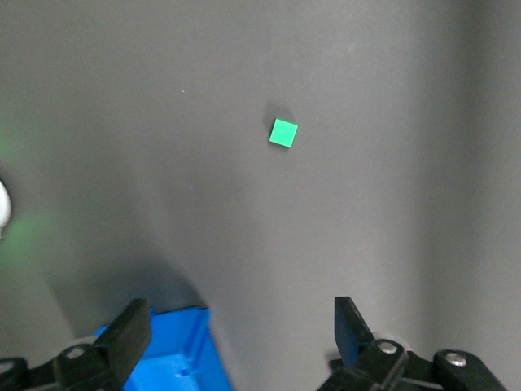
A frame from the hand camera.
At what distance from the camera does the blue bin at pixel (180, 360) appear? No need to be exact. Don't use digits.
Nineteen inches

At what distance from the camera does the green cube at pixel (285, 130) appear? No need to be exact. Don't use digits.
Nineteen inches

Please report the left/right offset of the blue bin at pixel (180, 360) from the gripper. No need to be exact. Don't use digits.
Left: five inches

Tell me whether the green cube at pixel (285, 130) is left or right of the end effector.
Right

